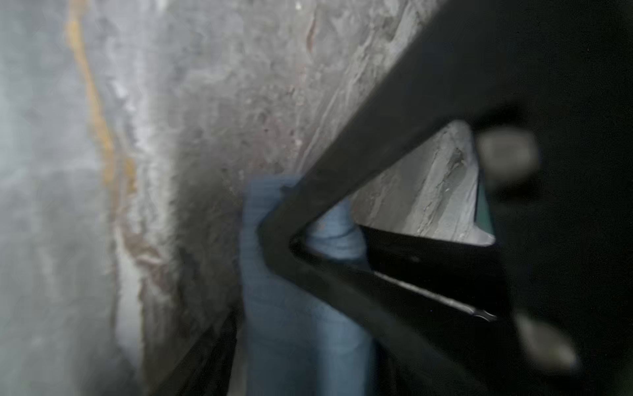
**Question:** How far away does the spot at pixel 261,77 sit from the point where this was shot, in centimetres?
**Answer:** 7.5 cm

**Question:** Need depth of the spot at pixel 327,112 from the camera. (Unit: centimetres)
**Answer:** 9.6 cm

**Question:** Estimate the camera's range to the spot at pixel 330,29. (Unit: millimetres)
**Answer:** 86 mm

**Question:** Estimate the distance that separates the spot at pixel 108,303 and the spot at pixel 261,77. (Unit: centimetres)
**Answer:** 8.1 cm

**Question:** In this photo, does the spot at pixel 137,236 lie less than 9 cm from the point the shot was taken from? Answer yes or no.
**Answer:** yes

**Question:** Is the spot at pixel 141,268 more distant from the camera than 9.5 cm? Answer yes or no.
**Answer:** no

